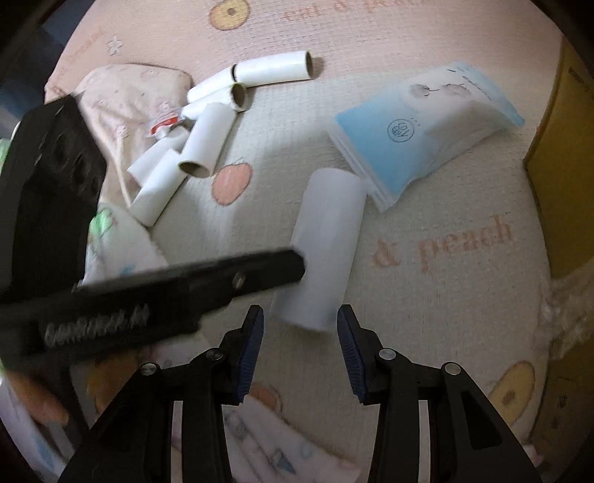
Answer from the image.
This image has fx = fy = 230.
What's the additional depth of the tubes at pixel (201, 138) compared with the surface at (448, 336)? Round it. ~11 cm
What's the additional depth of the pack at pixel (420, 138) compared with the surface at (237, 345)? Round it. ~5 cm
What's the additional depth of the surface at (182, 76) compared with the surface at (283, 355)? Round it. ~13 cm
Distance of the pack at pixel (420, 138) relative to the surface at (270, 427)? Round it. ~23 cm
What's the range from the camera to the roll at pixel (323, 249)? Round it. ~13 cm
need distance the tubes at pixel (201, 138) to the roll at pixel (323, 249)
Round it. ~20 cm
in the picture how much farther away the surface at (373, 169) is than the surface at (286, 308)
Round it. ~2 cm
